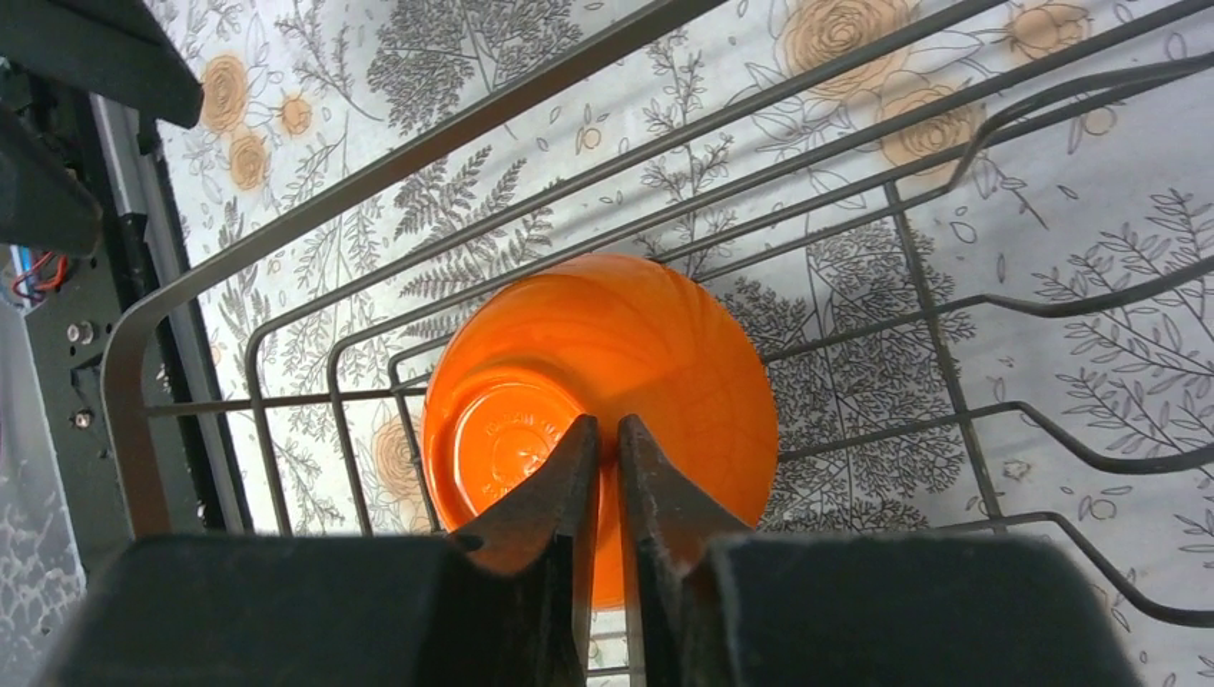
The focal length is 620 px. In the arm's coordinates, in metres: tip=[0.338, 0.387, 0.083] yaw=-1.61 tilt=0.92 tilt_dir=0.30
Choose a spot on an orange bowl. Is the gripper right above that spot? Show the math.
Orange bowl: at (604, 339)
Going straight down, the gripper lands at: (699, 395)
Offset right in the image ≈ -0.004 m
Offset up in the image ≈ 0.021 m
Image right, in the arm's axes = (cos(yaw), sin(yaw)) = (cos(-1.61), sin(-1.61)) = (-0.039, -0.999)
Image up, in the arm's axes = (-sin(yaw), cos(yaw)) = (0.999, -0.039)
Move = offset right × image right + offset up × image up = -0.004 × (-0.039, -0.999) + 0.021 × (0.999, -0.039) = (0.021, 0.003) m
Goal = tip + move = (0.338, 0.387) + (0.021, 0.003) = (0.359, 0.390) m
Distance to move = √(0.021² + 0.003²) = 0.021 m
Lined up (within 0.02 m)? 0.021 ≥ 0.02, so no
